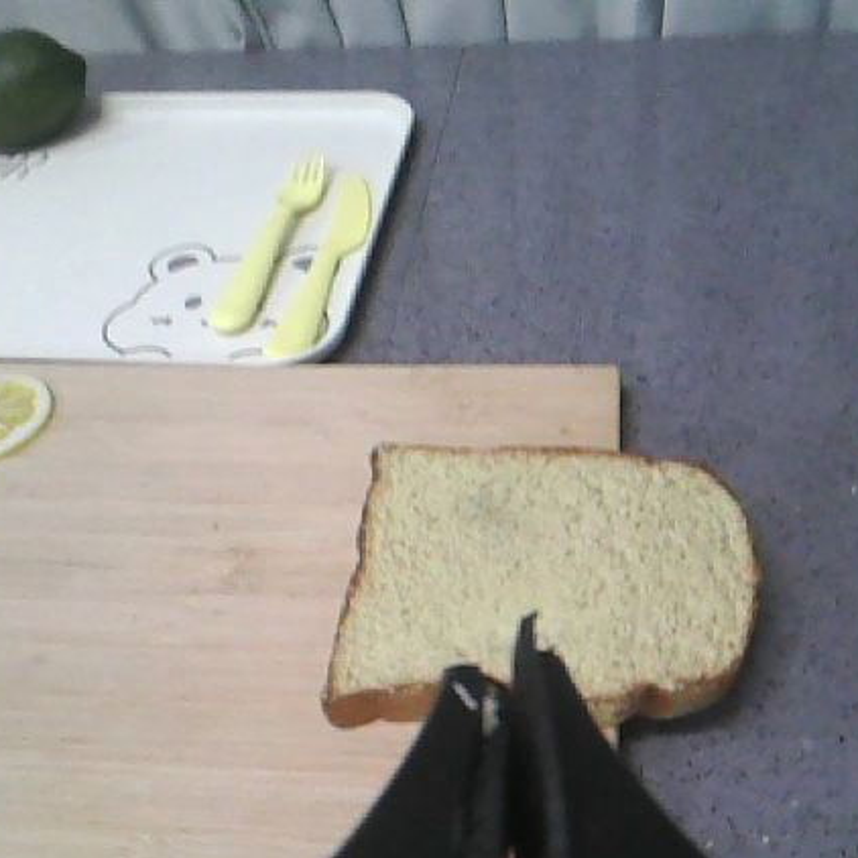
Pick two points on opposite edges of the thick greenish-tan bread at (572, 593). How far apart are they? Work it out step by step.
Actual span ≈ 13.8 cm
Opposite edges: (352, 582), (756, 603)
Apparent span = √((756 − 352)² + (603 − 582)²) = 405 px
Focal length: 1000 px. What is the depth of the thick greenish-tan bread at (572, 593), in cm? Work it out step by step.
Depth = focal length × actual span / apparent span = 1000 × 13.8 / 405 = 34.1 cm
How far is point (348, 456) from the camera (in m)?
0.417
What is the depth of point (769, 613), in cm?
36.9
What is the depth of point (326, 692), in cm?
32.3
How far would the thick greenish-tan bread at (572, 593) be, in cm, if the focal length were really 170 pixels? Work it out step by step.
Depth = focal length × actual span / apparent span = 170 × 13.8 / 405 = 5.8 cm
